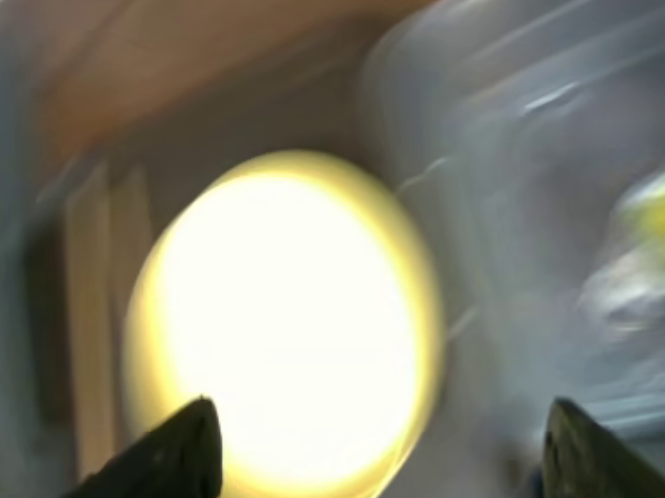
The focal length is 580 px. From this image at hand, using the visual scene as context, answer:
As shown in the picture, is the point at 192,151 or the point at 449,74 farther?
the point at 192,151

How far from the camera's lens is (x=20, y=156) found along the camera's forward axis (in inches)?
18.03

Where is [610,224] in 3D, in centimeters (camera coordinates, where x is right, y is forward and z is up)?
(11.4, 23.0, 1.0)

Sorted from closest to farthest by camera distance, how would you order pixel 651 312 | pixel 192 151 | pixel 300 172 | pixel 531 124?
pixel 651 312 < pixel 531 124 < pixel 300 172 < pixel 192 151

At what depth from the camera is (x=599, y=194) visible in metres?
0.232

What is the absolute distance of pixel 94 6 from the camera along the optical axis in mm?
416

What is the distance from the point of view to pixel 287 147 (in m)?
0.319

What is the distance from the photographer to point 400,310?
275mm

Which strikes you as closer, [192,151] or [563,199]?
[563,199]

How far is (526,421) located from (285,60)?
0.224m

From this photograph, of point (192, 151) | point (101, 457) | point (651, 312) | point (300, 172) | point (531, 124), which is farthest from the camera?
point (101, 457)

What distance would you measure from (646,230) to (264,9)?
24.3 centimetres

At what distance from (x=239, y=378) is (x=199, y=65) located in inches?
7.48

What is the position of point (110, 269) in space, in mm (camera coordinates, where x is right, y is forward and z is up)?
(-144, 392, -13)

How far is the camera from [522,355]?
25.0 centimetres

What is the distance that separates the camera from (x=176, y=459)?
8.6 centimetres

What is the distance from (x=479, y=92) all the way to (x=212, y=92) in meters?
0.167

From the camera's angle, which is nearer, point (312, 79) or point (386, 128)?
point (386, 128)

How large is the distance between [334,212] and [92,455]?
0.793ft

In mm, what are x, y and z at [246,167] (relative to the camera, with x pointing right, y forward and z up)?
(-47, 329, 46)

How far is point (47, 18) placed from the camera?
1.457 feet

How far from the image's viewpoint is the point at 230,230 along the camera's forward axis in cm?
33.3

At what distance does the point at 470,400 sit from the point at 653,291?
0.317ft
